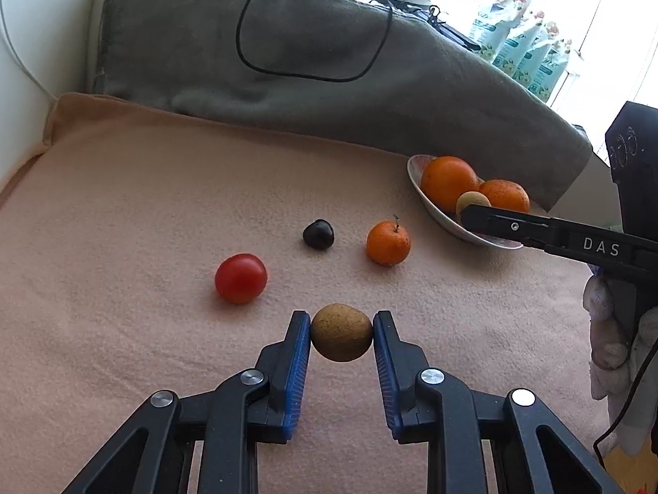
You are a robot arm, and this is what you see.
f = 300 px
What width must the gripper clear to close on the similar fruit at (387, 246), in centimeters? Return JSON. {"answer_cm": 3.7}
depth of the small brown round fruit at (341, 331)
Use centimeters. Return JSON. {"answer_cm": 10.7}
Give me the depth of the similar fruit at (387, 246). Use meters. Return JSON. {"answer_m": 0.237}
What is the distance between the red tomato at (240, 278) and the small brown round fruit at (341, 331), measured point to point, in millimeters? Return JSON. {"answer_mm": 87}
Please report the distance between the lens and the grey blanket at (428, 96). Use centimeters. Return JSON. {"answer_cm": 32.7}
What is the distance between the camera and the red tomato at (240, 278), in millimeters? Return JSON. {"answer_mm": 169}
